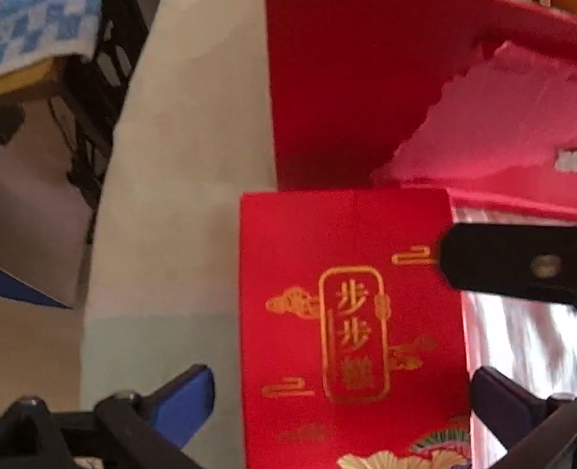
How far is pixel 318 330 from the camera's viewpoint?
0.144 meters

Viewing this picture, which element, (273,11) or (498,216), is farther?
(498,216)

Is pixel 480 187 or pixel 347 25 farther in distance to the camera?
pixel 480 187

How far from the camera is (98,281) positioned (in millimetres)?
199

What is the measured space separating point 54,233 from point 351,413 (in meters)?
0.858

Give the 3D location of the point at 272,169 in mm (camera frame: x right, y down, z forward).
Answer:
(-8, -31, 209)

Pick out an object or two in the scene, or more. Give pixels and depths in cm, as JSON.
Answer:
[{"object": "large open red carton", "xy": [346, 63], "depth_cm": 11.7}]

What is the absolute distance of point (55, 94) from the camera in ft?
0.925

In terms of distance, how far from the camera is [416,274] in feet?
0.487

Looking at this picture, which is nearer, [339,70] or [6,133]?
[339,70]

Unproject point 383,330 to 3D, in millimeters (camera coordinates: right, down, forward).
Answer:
(31, 32, 144)

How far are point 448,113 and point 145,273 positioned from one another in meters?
0.146

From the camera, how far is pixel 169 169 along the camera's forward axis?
21.4 cm

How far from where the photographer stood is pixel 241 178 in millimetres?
209

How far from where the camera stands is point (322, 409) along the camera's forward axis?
0.136 metres

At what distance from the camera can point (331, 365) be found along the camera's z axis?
141mm

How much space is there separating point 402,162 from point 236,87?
0.108 m
